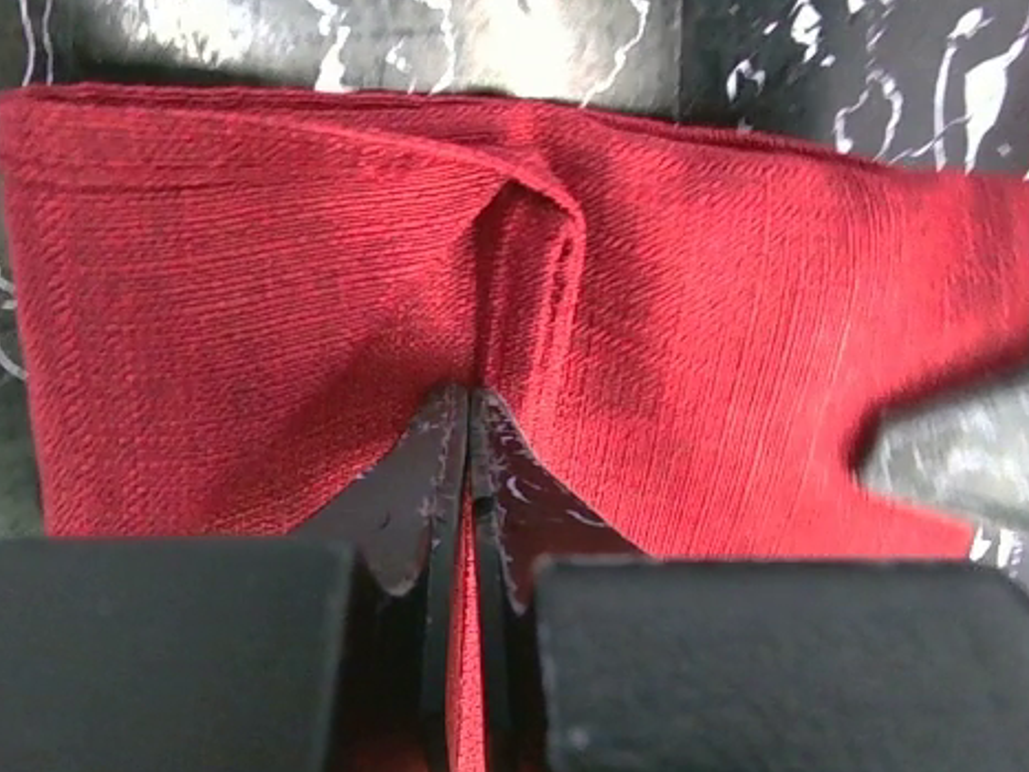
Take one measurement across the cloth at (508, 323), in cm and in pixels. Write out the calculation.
Real size: about 15.3 cm
Endpoints: (19, 306), (1019, 342)
Size in the image = sqrt((1019 - 19)^2 + (342 - 306)^2) = 1001 px
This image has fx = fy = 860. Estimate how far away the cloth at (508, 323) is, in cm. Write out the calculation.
Depth = focal length * real size / size in the image = 860 * 15.3 / 1001 = 13.1 cm
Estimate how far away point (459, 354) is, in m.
0.139
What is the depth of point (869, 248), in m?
0.138
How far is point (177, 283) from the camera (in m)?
0.117
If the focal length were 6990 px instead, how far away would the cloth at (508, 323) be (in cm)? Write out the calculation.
Depth = focal length * real size / size in the image = 6990 * 15.3 / 1001 = 106.8 cm
